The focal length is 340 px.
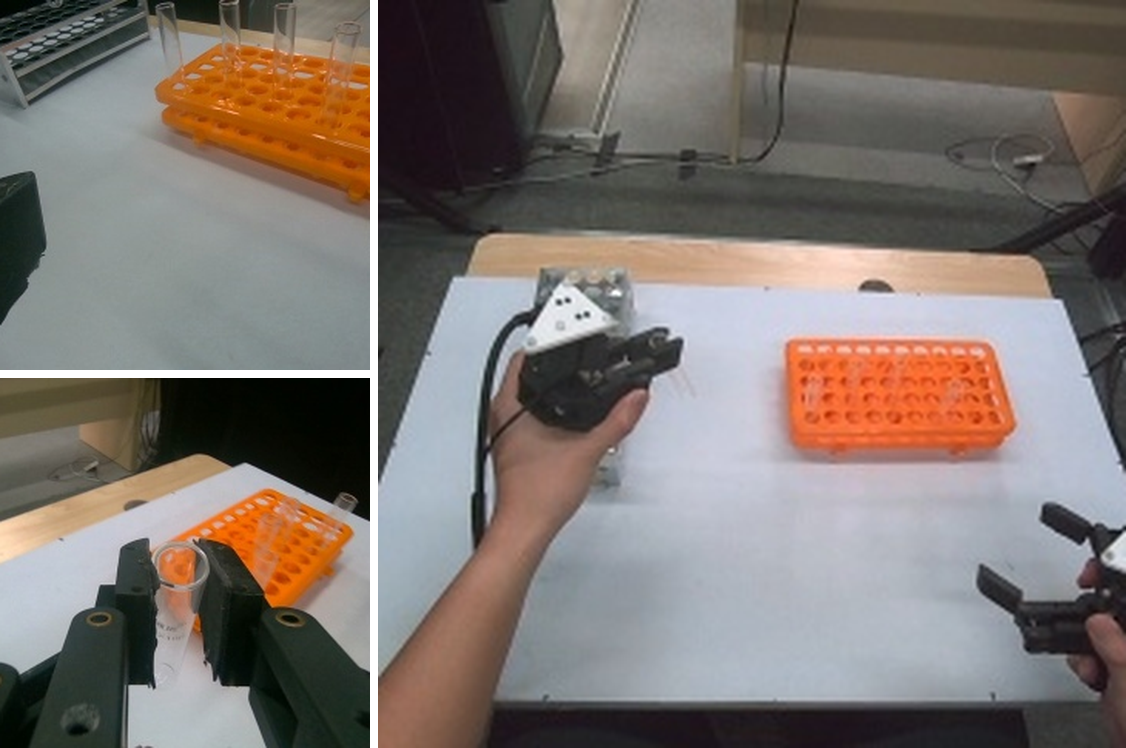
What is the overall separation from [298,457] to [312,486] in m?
0.11

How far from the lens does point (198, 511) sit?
1.613 feet

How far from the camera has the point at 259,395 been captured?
1240mm

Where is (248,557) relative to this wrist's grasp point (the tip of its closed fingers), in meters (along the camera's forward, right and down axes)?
(0.237, 0.068, -0.007)

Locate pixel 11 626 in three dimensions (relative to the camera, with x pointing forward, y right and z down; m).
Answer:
(0.291, -0.161, 0.059)

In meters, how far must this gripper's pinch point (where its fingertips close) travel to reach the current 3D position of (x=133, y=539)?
0.32

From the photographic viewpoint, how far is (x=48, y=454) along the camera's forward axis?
2.00 meters

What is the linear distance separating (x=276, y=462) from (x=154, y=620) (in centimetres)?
129.8

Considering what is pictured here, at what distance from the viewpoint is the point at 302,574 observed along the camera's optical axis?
345mm

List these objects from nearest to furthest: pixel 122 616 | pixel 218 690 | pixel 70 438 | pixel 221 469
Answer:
pixel 122 616 → pixel 218 690 → pixel 221 469 → pixel 70 438

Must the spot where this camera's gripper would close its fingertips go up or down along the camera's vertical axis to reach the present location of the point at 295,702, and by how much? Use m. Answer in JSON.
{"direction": "down", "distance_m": 0.023}

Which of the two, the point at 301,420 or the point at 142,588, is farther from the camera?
the point at 301,420

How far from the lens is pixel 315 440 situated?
114.4 cm

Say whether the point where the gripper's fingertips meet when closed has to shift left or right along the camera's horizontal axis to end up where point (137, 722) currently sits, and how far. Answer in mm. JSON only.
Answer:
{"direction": "left", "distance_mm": 31}

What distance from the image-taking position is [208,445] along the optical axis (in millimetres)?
1501

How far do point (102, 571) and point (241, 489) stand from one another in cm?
29.6

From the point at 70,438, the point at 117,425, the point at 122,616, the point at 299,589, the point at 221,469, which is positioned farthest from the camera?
the point at 70,438

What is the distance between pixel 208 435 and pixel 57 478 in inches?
34.42

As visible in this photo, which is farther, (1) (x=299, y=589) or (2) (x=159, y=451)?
(2) (x=159, y=451)

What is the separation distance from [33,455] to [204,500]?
6.009ft

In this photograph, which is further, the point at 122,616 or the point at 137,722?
the point at 137,722

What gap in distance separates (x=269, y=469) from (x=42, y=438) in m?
1.62

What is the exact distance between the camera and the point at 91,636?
0.07m

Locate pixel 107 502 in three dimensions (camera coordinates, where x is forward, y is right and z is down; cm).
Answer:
(50.9, -12.2, -9.5)

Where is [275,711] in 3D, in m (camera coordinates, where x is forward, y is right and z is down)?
(0.075, 0.019, 0.032)

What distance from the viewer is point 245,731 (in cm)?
26.6

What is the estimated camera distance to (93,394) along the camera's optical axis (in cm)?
156.6
